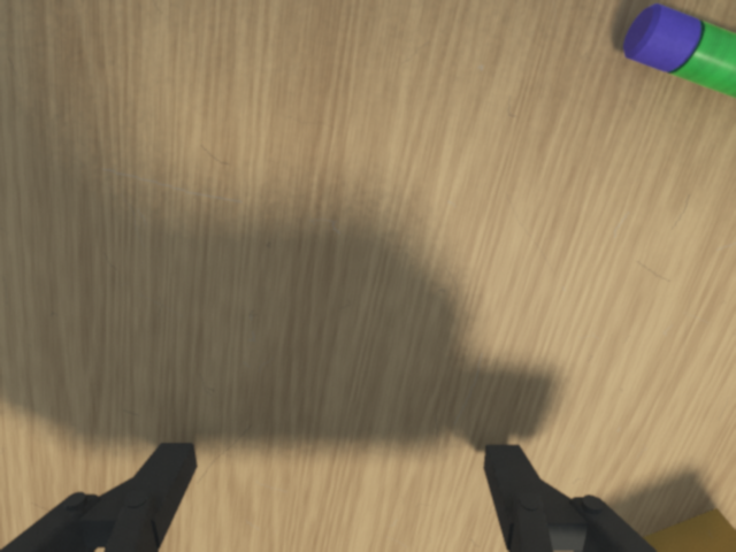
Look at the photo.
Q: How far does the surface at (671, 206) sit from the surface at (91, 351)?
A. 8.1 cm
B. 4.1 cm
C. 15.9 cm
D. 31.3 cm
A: C
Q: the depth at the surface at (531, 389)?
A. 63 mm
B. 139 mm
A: B
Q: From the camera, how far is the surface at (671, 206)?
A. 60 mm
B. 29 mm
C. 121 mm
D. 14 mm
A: C
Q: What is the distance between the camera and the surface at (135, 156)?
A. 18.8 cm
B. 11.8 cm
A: B
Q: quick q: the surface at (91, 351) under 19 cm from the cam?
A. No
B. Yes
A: B
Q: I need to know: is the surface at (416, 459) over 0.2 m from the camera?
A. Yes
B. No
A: B
